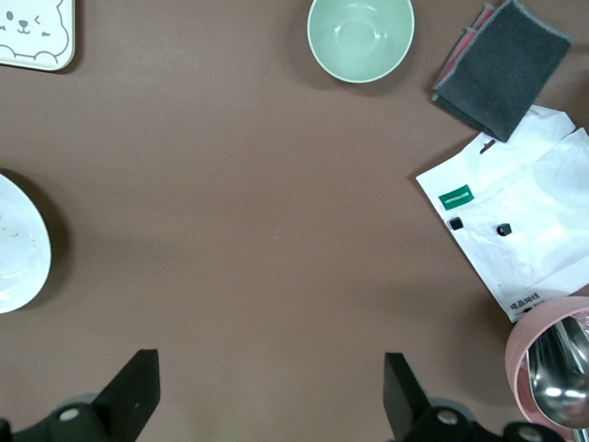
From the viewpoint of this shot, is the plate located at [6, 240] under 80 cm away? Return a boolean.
true
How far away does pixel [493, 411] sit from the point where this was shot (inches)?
23.5 in
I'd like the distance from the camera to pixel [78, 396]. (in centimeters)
62.7 cm
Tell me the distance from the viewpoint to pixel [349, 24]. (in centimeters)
46.8 cm
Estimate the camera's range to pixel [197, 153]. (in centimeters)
52.7 cm
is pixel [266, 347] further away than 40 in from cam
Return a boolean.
false
